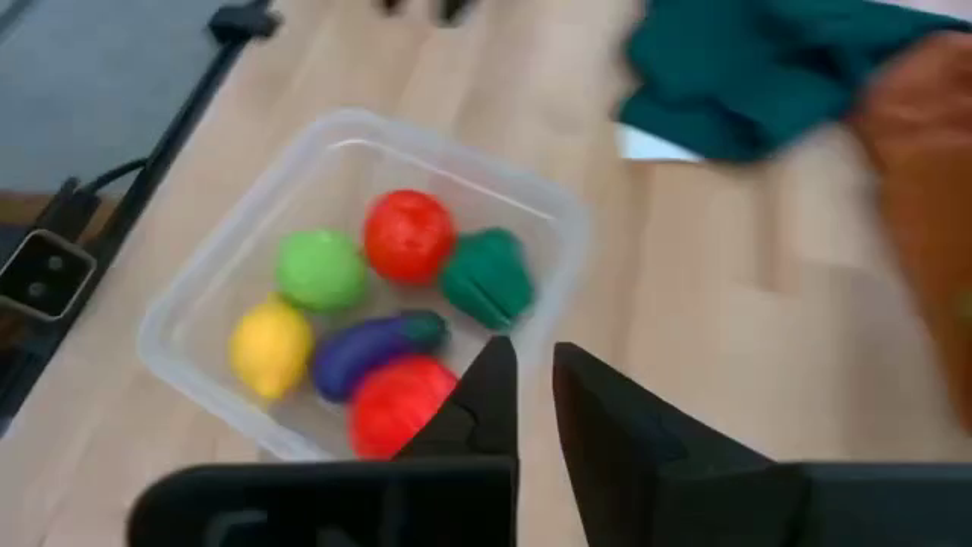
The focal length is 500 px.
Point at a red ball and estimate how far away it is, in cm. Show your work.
Pixel: (403, 392)
Edges: (353, 444), (437, 360)
Size in the image = √((437 - 353)² + (444 - 360)²) = 119 px
True size ≈ 5.1 cm
Distance = focal length × true size / size in the image = 500 × 5.1 / 119 = 21.4 cm
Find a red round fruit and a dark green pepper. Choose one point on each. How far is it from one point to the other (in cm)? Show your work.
Red round fruit: pixel (410, 233), depth ≈ 26.3 cm
Dark green pepper: pixel (483, 278), depth ≈ 25.1 cm
Offset in the image plane ≈ 4.6 cm
Depth offset = 26.3 - 25.1 = 1.2 cm
Straight-line distance = √(offset in the image plane² + depth offset²) = √(4.6² + 1.2²) = 4.8 cm
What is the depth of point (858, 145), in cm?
32.6
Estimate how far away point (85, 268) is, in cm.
30.0
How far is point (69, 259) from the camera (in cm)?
29.2
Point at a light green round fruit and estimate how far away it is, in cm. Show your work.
Pixel: (322, 268)
Edges: (277, 270), (366, 270)
Size in the image = 366 - 277 = 89 px
True size ≈ 4.5 cm
Distance = focal length × true size / size in the image = 500 × 4.5 / 89 = 25.3 cm
